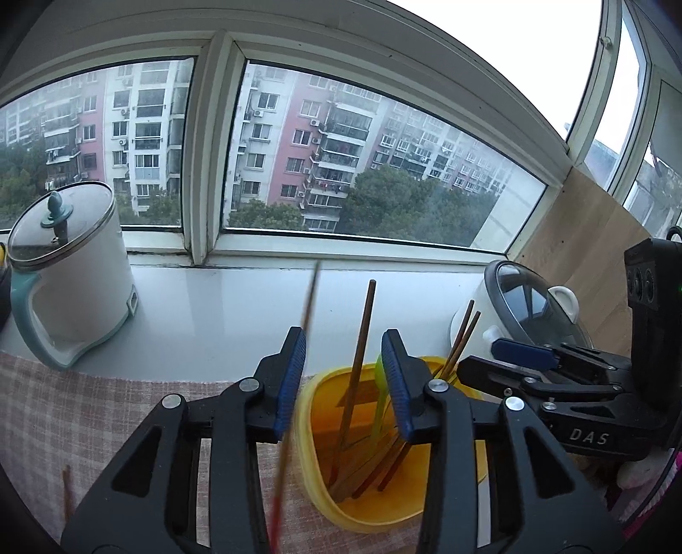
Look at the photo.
From where this photo was taken, how far away is the spot at pixel (256, 226)?
[A] 444 millimetres [B] 1448 millimetres [C] 2616 millimetres [D] 802 millimetres
A
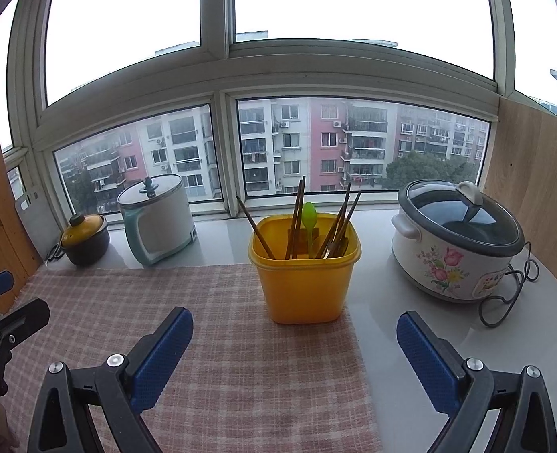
From where this photo was taken, how far away is the spot at pixel (432, 384)?
[A] 64 millimetres [B] 31 millimetres [C] 131 millimetres
A
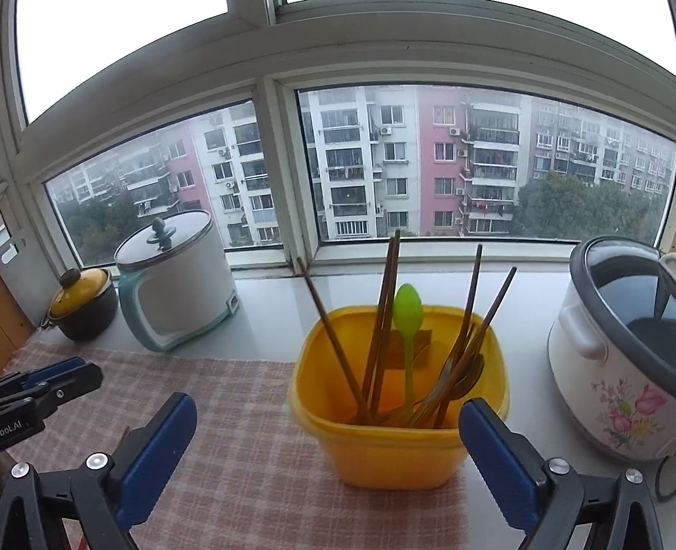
From where this photo was taken, how far away is the spot at pixel (294, 424)?
[A] 316 millimetres [B] 179 millimetres
A
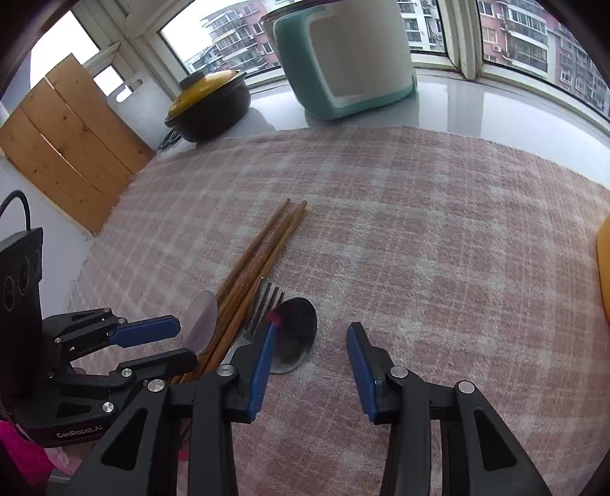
From where this photo was taken, how far away is the spot at pixel (445, 384)?
[A] 270 millimetres [B] 160 millimetres [C] 57 millimetres [D] 95 millimetres
D
